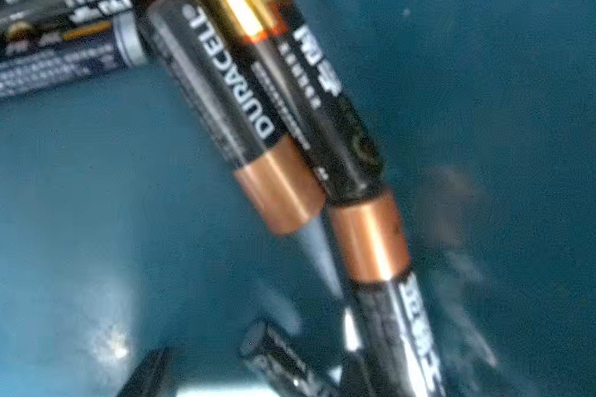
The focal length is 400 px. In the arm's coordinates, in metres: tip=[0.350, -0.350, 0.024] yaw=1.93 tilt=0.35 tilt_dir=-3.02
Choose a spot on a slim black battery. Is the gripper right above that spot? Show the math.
Slim black battery: pixel (287, 371)
Where the gripper would land: (269, 368)
Offset right in the image: about 0.004 m
Offset up in the image: about 0.001 m
Image right, in the arm's axes = (cos(yaw), sin(yaw)) = (cos(1.93), sin(1.93)) = (-0.352, 0.936)
Image up, in the arm's axes = (-sin(yaw), cos(yaw)) = (-0.936, -0.352)
Move = offset right * image right + offset up * image up = 0.004 * (-0.352, 0.936) + 0.001 * (-0.936, -0.352) = (-0.002, 0.003) m
Goal = tip + move = (0.350, -0.350) + (-0.002, 0.003) = (0.348, -0.347) m
Length of the move = sqrt((-0.002)^2 + 0.003^2) = 0.004 m
Lined up (within 0.02 m)? 0.004 < 0.02, so yes
